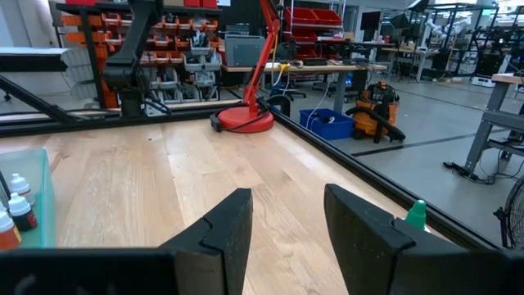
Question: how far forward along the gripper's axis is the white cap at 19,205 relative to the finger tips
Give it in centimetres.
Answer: About 16.4 centimetres, forward only.

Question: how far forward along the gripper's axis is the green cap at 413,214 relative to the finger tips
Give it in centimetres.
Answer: About 6.8 centimetres, forward only.

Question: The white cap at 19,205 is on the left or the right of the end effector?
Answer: Left, that's it.

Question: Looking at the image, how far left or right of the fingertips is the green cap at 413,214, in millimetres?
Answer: It's 100 millimetres right.

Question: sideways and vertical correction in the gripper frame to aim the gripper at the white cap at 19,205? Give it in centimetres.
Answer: It's 29.2 centimetres left and 11.2 centimetres down.

